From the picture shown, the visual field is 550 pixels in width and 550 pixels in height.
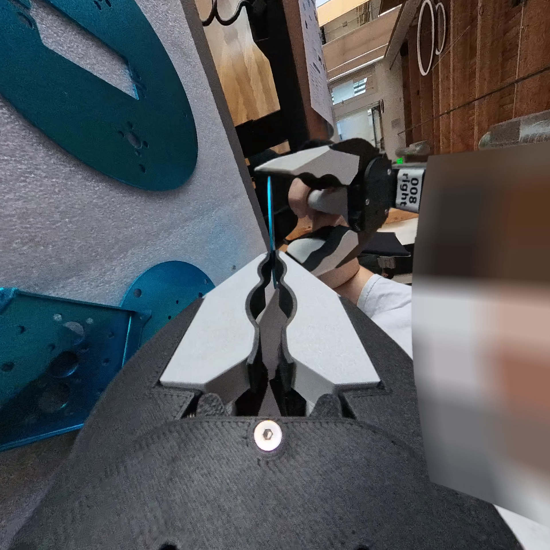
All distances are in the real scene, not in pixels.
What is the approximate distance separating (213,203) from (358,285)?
35.8 centimetres

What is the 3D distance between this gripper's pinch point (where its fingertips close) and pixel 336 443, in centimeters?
11.6

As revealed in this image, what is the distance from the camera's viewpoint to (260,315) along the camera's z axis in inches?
9.16

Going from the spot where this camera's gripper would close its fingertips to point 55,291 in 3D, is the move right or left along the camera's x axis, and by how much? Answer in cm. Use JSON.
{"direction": "left", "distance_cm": 7.7}

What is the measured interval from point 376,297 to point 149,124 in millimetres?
417

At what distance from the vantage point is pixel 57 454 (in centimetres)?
7.5

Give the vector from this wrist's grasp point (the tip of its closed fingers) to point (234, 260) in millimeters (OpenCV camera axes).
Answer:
(-34, 2, 45)

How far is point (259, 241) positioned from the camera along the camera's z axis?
0.828 feet

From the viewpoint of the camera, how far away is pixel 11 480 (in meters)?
0.065

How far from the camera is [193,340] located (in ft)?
0.254

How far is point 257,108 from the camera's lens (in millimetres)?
2345

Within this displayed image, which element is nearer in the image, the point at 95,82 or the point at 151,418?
the point at 151,418

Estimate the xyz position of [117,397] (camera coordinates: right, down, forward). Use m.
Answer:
(-0.042, 0.033, 0.062)

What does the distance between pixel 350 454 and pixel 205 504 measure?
1.13 inches

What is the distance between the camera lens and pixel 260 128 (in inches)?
22.91

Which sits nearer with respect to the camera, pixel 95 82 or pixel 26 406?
pixel 26 406

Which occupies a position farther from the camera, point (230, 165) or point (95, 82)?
point (230, 165)

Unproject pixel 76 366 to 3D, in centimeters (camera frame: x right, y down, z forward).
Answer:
(-7.0, 3.2, 8.2)

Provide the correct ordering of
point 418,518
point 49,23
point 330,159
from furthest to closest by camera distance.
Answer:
point 330,159 > point 49,23 > point 418,518

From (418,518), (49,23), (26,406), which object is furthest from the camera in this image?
(49,23)

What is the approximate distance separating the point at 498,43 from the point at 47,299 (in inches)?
243.63

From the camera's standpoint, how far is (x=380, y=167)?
0.723 ft

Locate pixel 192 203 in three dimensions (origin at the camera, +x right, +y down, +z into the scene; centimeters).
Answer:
(-5.6, -4.9, 15.9)

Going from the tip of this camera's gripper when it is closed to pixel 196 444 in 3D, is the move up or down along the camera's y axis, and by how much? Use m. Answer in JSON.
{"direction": "down", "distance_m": 0.050}

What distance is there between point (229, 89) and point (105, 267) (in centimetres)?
233.1

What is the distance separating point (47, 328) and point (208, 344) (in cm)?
5.3

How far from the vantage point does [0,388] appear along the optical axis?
0.065 m
